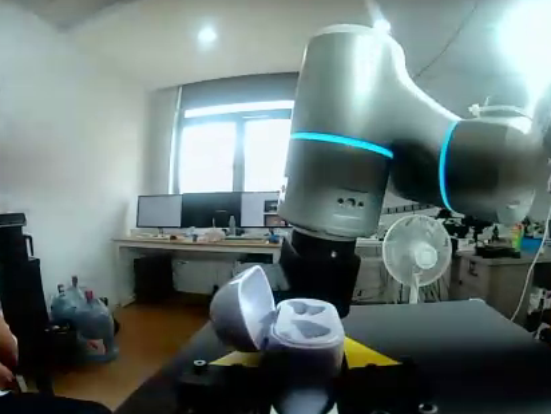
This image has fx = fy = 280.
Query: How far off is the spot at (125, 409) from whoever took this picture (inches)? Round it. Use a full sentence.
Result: The range from the camera to the spot at (125, 409) is 10 in.
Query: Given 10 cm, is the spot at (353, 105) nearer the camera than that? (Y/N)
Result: N
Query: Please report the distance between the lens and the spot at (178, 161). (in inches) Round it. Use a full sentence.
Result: From the lens, the spot at (178, 161) is about 127 in away.
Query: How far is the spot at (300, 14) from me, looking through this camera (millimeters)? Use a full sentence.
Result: The camera sees the spot at (300, 14) at a depth of 1889 mm.
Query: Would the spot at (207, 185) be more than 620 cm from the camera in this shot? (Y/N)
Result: N
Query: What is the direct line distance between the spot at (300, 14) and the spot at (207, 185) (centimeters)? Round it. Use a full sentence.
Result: The distance separating the spot at (300, 14) and the spot at (207, 185) is roughly 204 cm.
